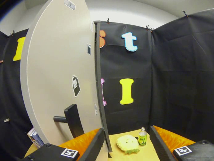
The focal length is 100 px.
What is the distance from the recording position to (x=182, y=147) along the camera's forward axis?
0.051 meters

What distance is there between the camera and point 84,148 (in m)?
0.082

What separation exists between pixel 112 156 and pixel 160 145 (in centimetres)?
71.7

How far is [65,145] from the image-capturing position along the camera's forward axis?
8.3 centimetres

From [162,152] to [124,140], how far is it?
717mm

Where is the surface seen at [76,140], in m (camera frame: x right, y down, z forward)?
(-0.040, 0.079, 0.096)

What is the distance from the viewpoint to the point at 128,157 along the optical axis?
1.627 feet

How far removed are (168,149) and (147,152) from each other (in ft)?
2.394

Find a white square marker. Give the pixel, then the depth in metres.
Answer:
(69, 152), 0.063 metres

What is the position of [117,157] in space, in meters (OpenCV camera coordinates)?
(0.042, 0.627, 0.513)

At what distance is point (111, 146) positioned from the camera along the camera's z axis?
0.672 meters

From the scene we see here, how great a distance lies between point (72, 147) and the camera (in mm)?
81

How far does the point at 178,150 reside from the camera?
1.94 inches

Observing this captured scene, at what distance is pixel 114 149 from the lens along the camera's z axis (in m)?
0.616

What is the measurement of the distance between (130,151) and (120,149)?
0.352 feet
